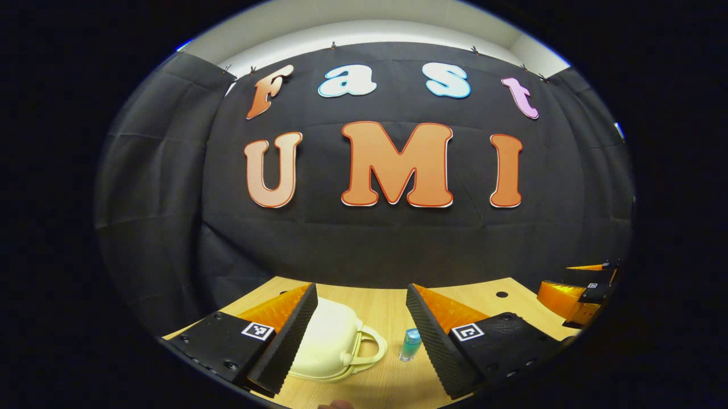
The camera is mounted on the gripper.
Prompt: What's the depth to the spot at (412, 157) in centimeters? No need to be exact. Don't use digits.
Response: Fifty-five centimetres.

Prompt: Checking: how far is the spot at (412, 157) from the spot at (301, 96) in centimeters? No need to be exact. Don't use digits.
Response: Fifty-one centimetres.

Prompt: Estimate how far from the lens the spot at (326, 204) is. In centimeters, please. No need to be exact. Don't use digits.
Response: Sixty-three centimetres.

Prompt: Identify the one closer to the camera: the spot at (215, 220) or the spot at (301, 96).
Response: The spot at (301, 96).

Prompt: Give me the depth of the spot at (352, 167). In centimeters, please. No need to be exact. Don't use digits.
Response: Fifty-nine centimetres.

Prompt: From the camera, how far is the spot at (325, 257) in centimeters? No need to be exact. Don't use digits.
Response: Sixty-seven centimetres.

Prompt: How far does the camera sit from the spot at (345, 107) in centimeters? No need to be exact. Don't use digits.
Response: Fifty-five centimetres.

